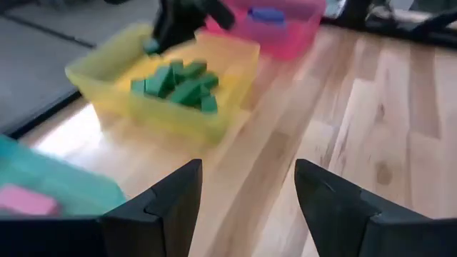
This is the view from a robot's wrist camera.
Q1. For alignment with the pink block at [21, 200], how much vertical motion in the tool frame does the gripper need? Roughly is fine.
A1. The up/down move of the end effector in its own frame that lines it up with the pink block at [21, 200] is 11 cm down.

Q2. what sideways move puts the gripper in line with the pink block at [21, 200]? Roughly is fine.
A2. For the fingers to line up with the pink block at [21, 200], the hand should shift 25 cm to the left.

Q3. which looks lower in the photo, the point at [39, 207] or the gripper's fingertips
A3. In the photo, the point at [39, 207] appears lower than the gripper's fingertips.

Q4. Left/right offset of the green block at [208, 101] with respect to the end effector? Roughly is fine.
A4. The off-center distance of the green block at [208, 101] from the gripper centerline is 4 cm to the left.

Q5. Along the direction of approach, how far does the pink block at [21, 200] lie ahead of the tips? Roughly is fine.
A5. The along-axis distance from the fingertips to the pink block at [21, 200] works out to 12 cm.

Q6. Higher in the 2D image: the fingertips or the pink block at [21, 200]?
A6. In the 2D image, the fingertips appear higher than the pink block at [21, 200].

